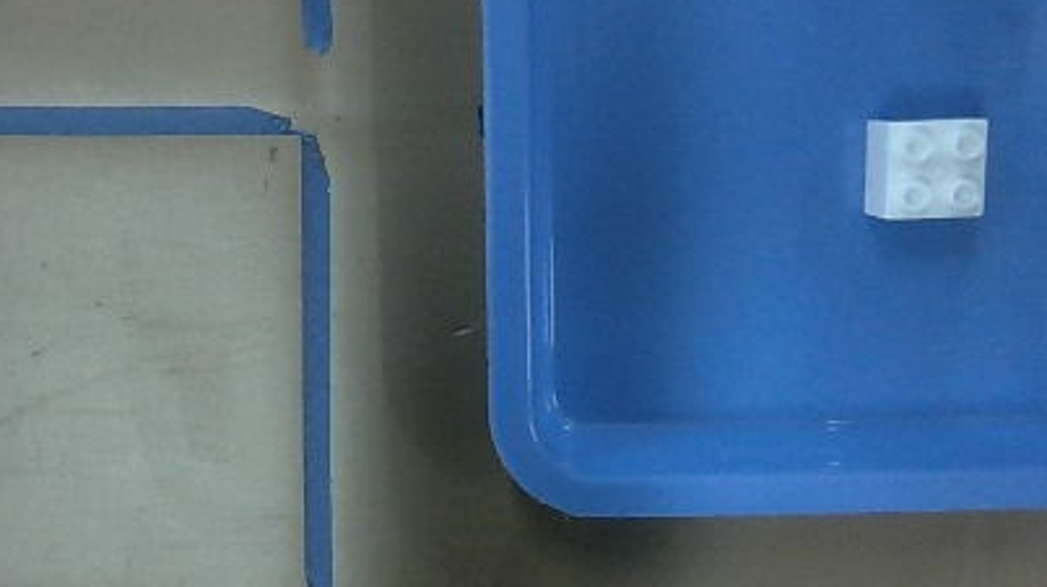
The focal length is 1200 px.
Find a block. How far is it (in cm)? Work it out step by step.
Position in the image: (923, 167)
Endpoints: (926, 120), (926, 219)
Size in pixels = 219 - 120 = 99 px
Real size ~ 3.2 cm
Distance = focal length * real size / size in pixels = 1200 * 3.2 / 99 = 38.8 cm
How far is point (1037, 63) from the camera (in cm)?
40.4
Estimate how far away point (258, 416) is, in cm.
43.8
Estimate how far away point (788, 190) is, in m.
0.41
